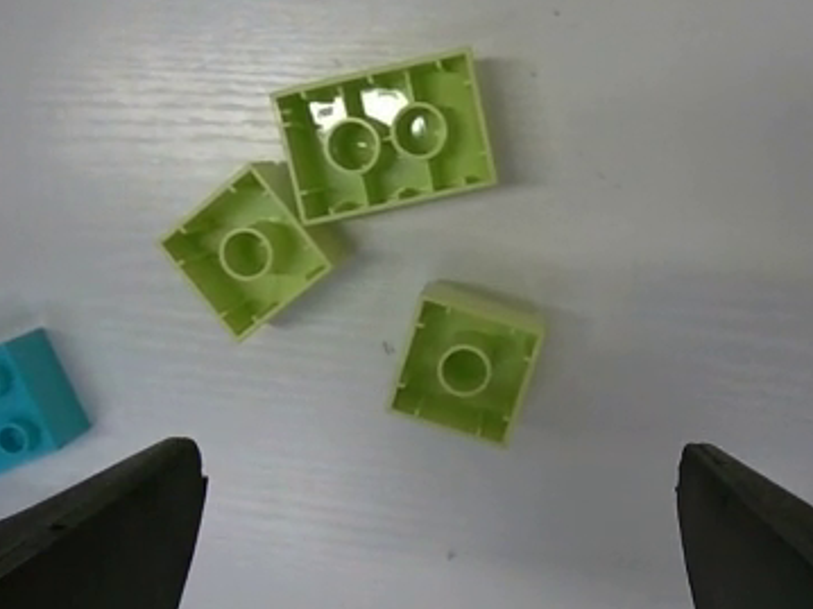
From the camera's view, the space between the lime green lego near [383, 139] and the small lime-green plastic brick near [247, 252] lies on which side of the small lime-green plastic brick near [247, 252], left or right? Right.
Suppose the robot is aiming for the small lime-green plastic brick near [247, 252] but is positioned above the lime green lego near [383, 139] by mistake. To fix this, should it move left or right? Left.
